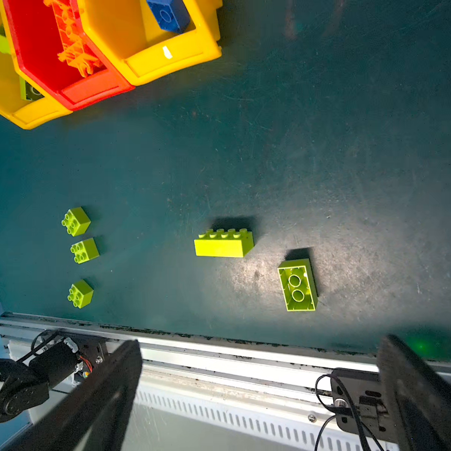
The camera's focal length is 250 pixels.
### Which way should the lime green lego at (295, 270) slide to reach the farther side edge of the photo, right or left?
left

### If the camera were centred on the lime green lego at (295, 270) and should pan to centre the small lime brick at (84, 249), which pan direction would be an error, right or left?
right

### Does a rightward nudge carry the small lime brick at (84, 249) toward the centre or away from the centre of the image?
toward the centre

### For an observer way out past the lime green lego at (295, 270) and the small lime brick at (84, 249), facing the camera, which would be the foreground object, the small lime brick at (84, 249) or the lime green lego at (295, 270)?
the small lime brick

